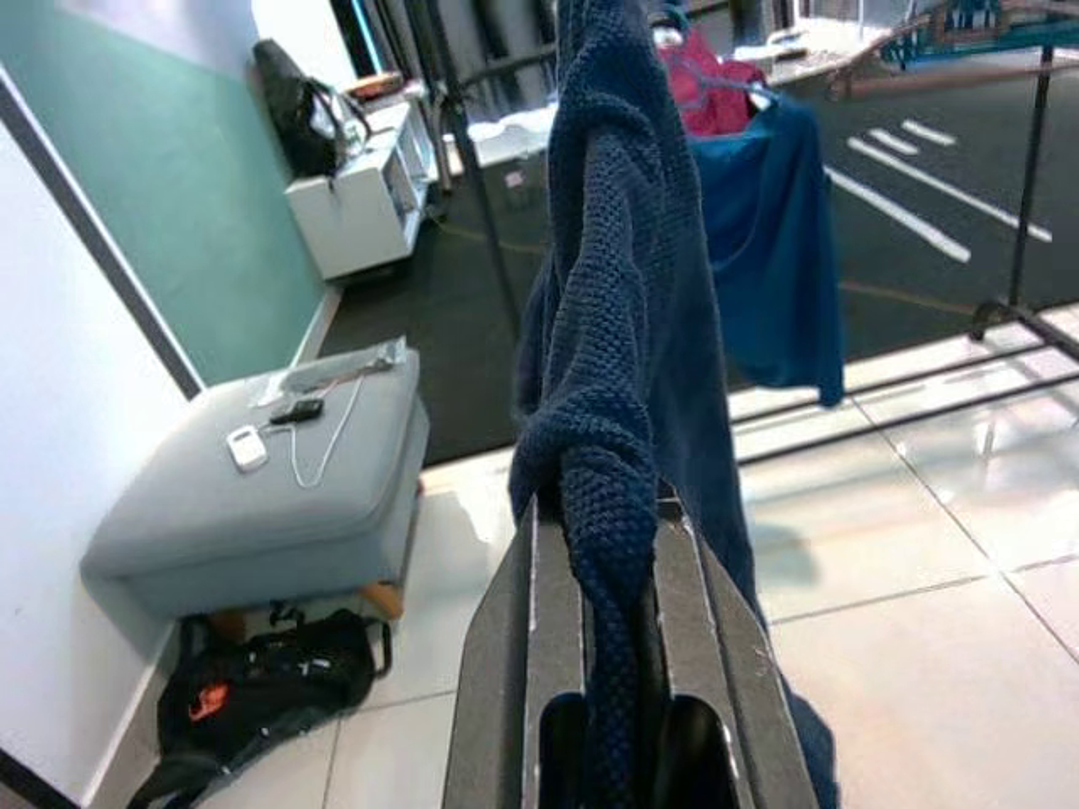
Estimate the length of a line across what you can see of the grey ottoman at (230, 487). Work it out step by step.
Physical span ~ 52.7 cm
Edge pixels: (116, 504), (421, 460)
Apparent span = sqrt((421 - 116)**2 + (504 - 460)**2) = 308 px
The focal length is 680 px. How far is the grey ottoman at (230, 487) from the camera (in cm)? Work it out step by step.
Depth = focal length * physical span / apparent span = 680 * 52.7 / 308 = 116.4 cm
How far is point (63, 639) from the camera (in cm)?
102.0
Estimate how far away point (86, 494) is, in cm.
113.0
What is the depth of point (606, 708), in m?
0.07
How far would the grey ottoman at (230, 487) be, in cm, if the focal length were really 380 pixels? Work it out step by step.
Depth = focal length * physical span / apparent span = 380 * 52.7 / 308 = 65.0 cm
